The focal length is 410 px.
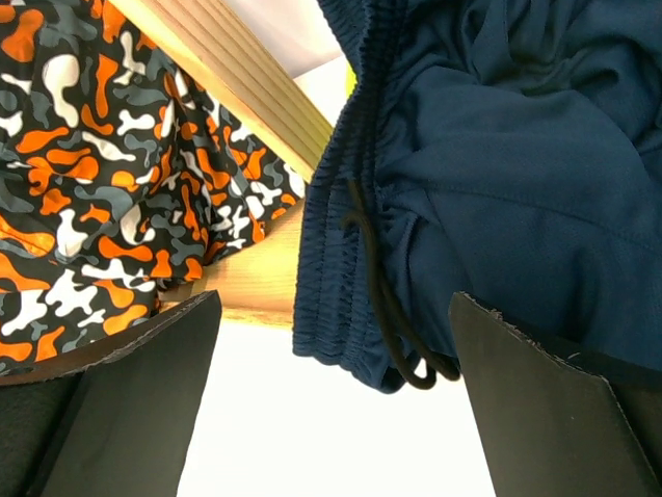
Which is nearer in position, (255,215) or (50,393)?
(50,393)

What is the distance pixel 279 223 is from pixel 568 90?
1.317ft

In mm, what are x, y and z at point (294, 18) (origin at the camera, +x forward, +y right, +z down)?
(555, -51, -327)

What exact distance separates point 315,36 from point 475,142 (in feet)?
1.635

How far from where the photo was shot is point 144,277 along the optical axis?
1.565 feet

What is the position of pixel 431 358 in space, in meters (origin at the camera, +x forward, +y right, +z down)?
(0.200, 0.052, 0.056)

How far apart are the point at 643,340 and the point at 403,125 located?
15.5 cm

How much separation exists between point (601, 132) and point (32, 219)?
486 mm

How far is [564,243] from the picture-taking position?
0.150 meters

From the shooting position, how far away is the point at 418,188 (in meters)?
0.190

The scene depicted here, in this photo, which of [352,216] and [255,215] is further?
[255,215]

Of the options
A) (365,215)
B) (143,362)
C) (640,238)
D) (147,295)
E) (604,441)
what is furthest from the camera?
(147,295)

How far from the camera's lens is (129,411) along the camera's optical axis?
0.286 ft

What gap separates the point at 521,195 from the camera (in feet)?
0.509

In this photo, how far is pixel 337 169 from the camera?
0.221m

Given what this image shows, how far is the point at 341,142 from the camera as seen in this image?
0.217 metres

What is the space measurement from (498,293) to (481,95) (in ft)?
0.328

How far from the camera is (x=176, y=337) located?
0.111 meters

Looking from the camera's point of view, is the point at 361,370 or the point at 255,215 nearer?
the point at 361,370

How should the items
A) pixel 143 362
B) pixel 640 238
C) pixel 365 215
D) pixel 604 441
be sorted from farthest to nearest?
pixel 365 215
pixel 640 238
pixel 143 362
pixel 604 441

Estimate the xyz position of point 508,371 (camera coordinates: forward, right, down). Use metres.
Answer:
(0.100, 0.046, 0.032)

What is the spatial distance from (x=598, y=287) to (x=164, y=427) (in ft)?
0.521

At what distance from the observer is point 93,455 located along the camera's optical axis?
0.075m
